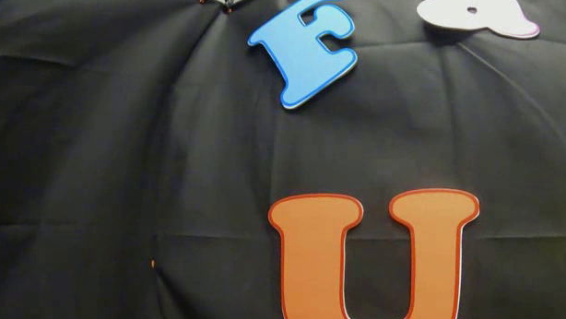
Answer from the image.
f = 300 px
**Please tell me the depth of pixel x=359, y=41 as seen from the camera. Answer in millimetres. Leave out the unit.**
509

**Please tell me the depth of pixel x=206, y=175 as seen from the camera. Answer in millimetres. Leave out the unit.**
530

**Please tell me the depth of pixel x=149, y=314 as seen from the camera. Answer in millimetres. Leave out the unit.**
451

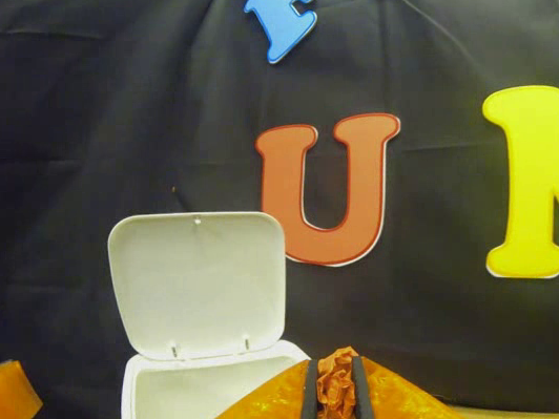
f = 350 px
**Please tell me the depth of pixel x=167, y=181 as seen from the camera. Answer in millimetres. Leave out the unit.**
837

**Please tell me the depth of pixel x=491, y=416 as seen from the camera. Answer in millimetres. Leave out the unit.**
432

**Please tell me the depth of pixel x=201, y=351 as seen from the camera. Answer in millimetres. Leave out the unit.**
363

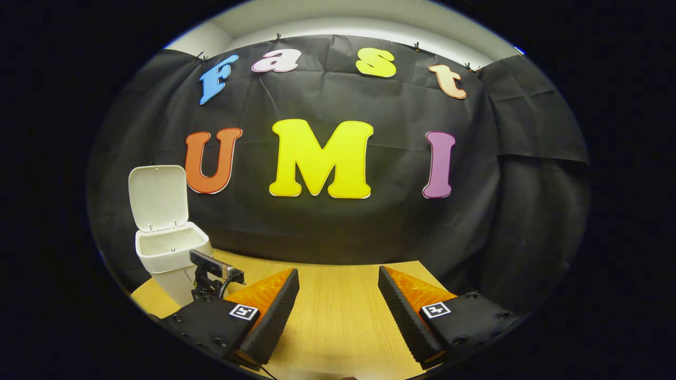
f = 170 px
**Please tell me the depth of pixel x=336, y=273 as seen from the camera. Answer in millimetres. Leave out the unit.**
642

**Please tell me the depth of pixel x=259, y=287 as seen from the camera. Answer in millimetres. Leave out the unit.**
101

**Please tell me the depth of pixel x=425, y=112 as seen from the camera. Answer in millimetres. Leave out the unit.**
593

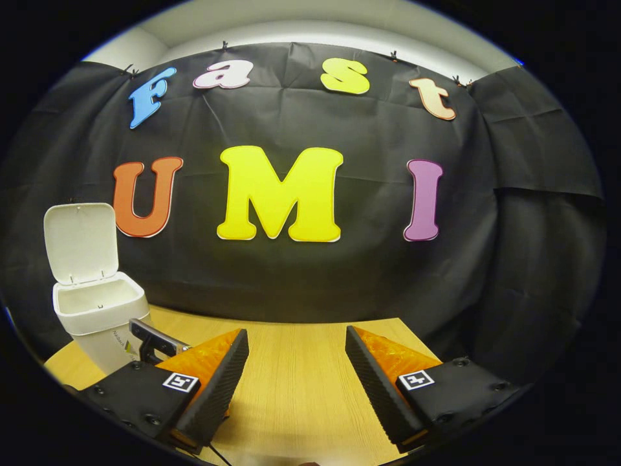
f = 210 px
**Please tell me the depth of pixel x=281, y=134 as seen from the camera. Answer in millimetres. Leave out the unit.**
597

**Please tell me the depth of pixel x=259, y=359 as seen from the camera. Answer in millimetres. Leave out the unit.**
472

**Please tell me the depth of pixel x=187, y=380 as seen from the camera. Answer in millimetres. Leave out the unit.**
57

